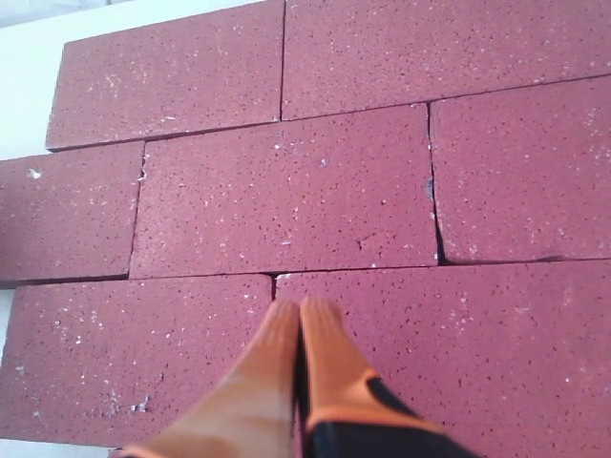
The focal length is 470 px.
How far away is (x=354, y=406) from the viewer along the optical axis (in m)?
0.07

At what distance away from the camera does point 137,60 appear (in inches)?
17.34

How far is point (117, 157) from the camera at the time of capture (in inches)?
16.34

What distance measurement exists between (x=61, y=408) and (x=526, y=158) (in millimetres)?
381

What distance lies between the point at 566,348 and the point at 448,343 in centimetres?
6.4

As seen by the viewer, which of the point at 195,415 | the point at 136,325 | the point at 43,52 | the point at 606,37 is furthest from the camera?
the point at 43,52

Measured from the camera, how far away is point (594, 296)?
0.894 ft

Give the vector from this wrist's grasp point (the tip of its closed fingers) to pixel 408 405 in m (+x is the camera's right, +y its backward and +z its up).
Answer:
(0.063, -0.167, -0.087)

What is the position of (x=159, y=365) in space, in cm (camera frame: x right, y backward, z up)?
(-10.6, -34.7, -11.5)

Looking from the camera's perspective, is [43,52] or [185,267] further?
[43,52]

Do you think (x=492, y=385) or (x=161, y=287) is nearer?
(x=492, y=385)

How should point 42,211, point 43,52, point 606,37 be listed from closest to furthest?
point 606,37 < point 42,211 < point 43,52

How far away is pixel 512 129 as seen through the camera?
1.029ft

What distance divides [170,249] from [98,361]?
3.93 inches

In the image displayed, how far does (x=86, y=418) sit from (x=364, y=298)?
22.7 cm

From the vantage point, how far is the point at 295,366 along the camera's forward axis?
0.304 ft

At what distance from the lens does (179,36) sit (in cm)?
43.2

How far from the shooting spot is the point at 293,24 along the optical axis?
1.295ft

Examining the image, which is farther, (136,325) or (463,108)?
(136,325)

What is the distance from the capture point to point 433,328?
0.965ft

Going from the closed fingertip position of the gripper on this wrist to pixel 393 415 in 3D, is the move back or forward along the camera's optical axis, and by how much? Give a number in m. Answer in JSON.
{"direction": "back", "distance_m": 0.050}

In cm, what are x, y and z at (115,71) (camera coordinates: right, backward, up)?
(-17.8, -44.6, 13.0)

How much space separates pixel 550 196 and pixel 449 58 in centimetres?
12.1

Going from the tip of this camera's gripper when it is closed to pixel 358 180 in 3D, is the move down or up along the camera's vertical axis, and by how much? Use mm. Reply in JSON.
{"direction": "up", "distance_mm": 52}

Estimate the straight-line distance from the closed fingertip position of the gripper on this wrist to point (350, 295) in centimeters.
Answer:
20.0

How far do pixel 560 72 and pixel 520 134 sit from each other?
5.0cm

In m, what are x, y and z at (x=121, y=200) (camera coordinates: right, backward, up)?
(-0.155, -0.400, 0.007)
